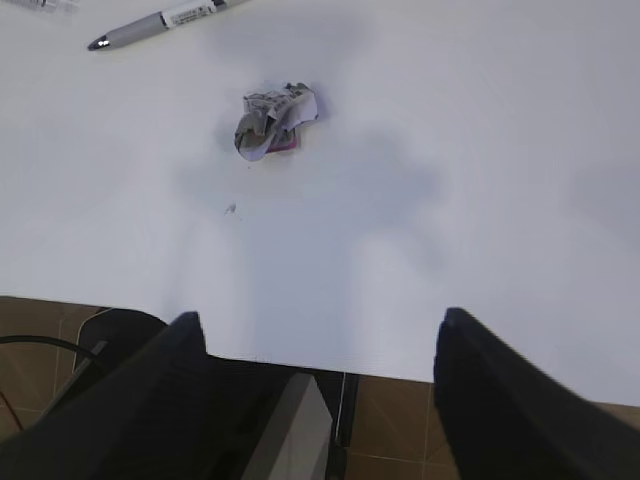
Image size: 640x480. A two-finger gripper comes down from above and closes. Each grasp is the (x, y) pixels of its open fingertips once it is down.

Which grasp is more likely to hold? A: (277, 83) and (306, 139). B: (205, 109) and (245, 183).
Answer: A

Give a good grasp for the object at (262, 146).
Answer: [[256, 81], [295, 158]]

